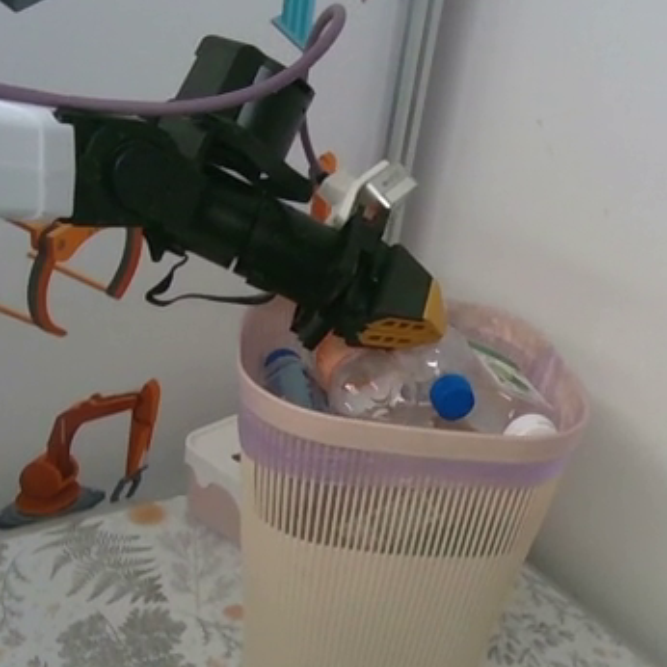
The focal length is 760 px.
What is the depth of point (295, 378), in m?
0.54
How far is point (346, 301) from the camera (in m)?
0.50
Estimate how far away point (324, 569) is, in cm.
52.4
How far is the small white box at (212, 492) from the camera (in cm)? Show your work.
Real size ≈ 11.6 cm
Edge pixels: (212, 423), (212, 531)
Size in the image = 531 − 423 = 108 px
Depth = focal length × real size / size in the image = 760 × 11.6 / 108 = 81.6 cm
